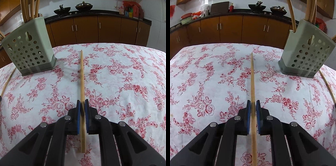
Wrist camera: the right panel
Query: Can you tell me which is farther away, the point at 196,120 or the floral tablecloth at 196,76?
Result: Probably the floral tablecloth at 196,76.
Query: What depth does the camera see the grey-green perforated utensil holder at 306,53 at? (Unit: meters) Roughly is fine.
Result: Close to 0.14 m.
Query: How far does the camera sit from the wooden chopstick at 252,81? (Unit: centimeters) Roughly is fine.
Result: Looks like 16 cm.
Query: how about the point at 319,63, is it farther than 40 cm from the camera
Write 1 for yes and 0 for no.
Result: 0
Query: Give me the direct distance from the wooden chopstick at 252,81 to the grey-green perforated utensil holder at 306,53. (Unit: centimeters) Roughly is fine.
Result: Estimated: 14 cm.
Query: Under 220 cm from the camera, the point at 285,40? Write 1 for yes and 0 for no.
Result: 1
